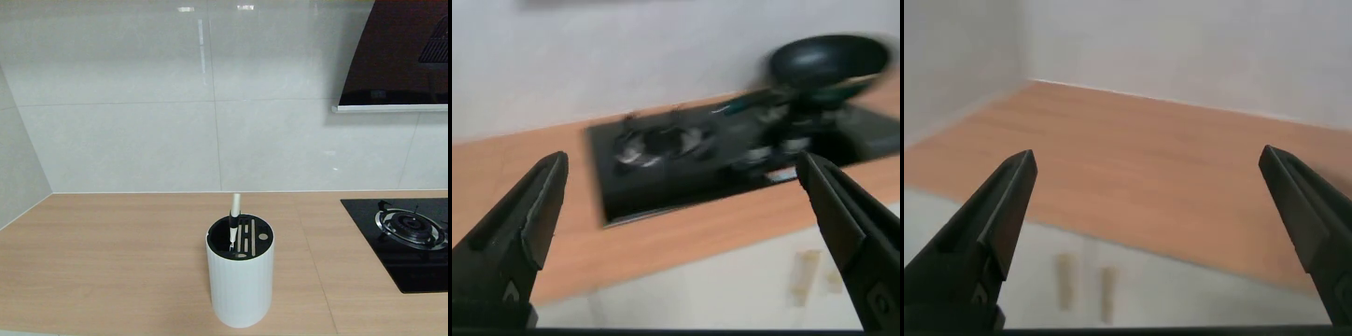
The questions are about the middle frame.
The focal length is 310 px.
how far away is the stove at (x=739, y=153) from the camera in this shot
approximately 660 millimeters
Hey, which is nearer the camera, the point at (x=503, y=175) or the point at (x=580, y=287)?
the point at (x=580, y=287)
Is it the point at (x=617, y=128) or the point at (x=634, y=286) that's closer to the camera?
the point at (x=634, y=286)
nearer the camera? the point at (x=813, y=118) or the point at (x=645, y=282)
the point at (x=645, y=282)
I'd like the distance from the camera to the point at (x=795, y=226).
approximately 486 millimeters
